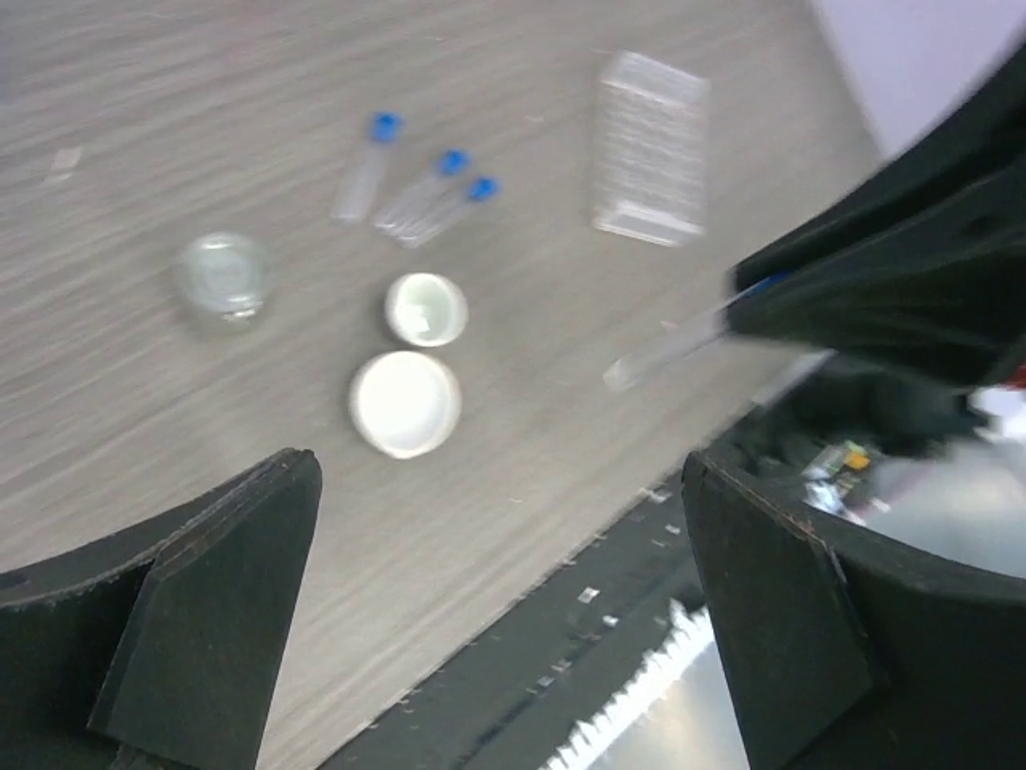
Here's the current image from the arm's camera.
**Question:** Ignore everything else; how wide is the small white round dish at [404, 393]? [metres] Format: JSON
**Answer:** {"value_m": 0.070}

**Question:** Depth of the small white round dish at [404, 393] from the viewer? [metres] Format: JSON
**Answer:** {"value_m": 0.403}

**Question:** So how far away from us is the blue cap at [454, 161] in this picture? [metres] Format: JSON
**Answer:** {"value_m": 0.440}

